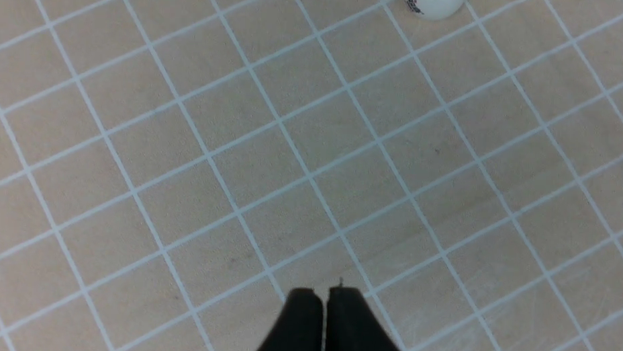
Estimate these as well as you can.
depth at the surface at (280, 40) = 14.9 in.
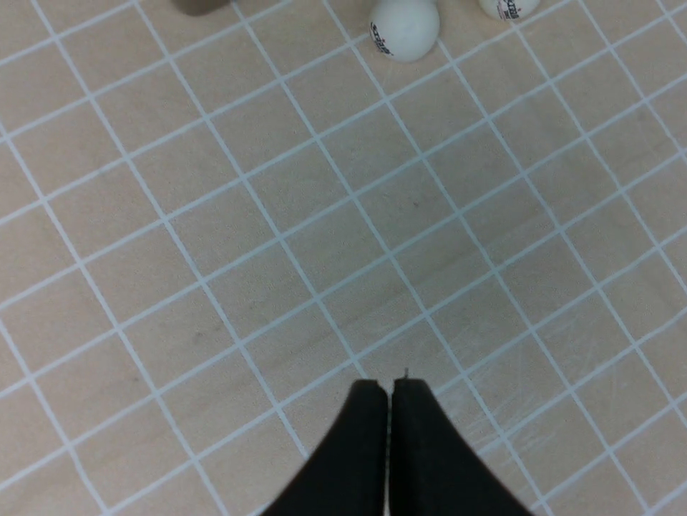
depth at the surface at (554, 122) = 15.2 in.
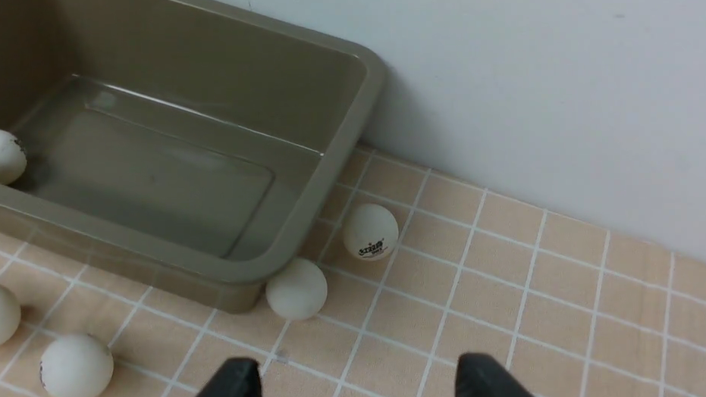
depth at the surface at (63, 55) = 22.7 in.
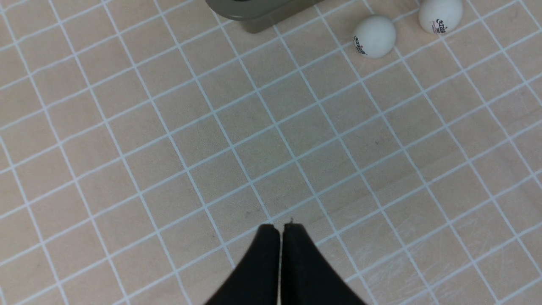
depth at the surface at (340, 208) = 13.9 in.
